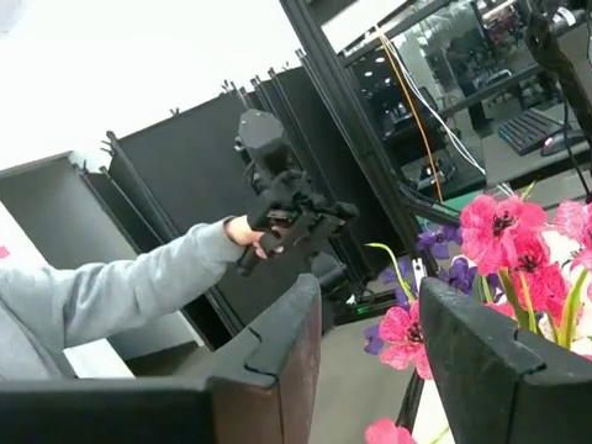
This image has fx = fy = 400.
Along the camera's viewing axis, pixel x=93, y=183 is 2809 mm out.
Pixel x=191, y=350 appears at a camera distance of 3658 mm.
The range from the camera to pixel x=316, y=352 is 92 mm.
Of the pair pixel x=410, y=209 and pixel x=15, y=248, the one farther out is pixel x=15, y=248.
